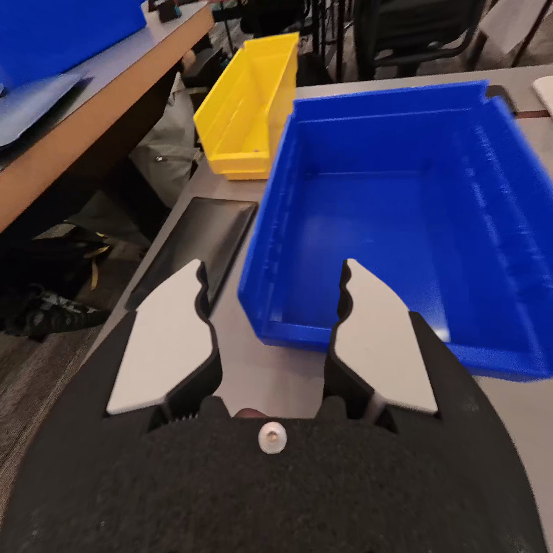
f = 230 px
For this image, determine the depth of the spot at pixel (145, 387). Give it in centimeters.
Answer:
6.2cm.
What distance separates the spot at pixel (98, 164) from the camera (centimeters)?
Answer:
31.1cm.
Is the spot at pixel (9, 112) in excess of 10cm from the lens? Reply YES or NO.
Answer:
YES.
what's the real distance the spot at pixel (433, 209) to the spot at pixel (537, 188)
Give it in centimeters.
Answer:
12.3cm.
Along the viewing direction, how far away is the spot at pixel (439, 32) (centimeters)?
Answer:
109.4cm.
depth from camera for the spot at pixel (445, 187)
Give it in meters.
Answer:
0.290m.
